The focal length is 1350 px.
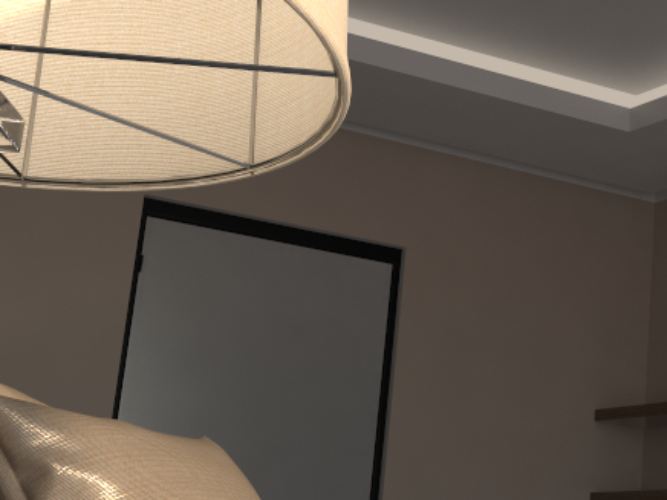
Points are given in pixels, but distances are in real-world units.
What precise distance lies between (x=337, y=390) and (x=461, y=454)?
0.53 metres

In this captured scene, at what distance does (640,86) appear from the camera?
4844mm

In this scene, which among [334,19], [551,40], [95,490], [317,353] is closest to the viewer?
[334,19]

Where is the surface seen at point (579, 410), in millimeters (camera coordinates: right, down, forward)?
(966, 633, 5222)

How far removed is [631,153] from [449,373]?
3.55 ft

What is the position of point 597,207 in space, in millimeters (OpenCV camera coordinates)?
(1082, -176, 5442)

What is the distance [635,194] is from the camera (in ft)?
18.1

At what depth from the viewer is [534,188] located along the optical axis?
5.36 meters

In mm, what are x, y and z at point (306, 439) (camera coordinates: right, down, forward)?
(-93, 684, 4869)

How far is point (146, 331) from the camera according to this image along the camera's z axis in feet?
15.6

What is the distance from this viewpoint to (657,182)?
5298 mm

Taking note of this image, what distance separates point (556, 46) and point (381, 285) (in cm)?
113

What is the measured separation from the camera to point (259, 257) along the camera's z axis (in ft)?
16.2

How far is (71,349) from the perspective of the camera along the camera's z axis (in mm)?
4598

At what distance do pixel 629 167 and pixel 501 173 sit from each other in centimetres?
51

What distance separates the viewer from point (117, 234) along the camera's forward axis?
4732 mm

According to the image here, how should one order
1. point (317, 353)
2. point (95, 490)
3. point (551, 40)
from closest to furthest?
point (95, 490) → point (551, 40) → point (317, 353)

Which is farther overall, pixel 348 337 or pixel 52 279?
pixel 348 337

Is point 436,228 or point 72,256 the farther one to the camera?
point 436,228

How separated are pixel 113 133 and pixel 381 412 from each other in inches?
163

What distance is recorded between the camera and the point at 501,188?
5301mm

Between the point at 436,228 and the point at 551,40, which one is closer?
the point at 551,40

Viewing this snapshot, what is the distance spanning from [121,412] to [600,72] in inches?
80.9
